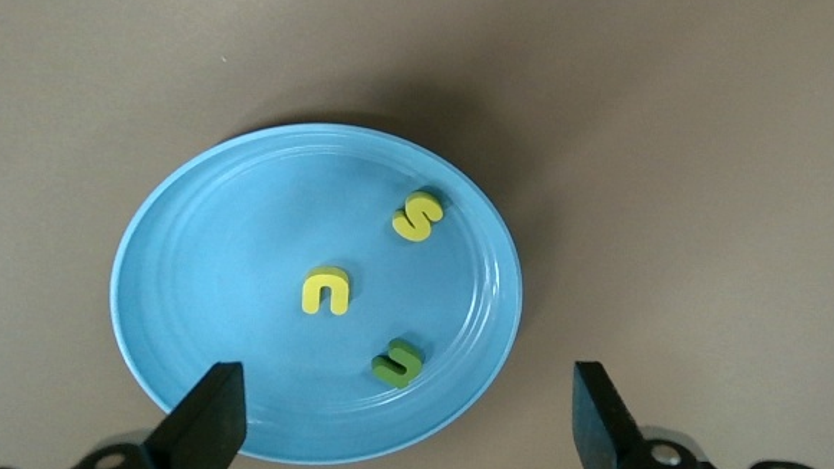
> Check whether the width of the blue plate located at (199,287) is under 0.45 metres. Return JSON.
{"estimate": true}
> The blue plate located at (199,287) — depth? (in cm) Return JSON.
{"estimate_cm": 27.9}
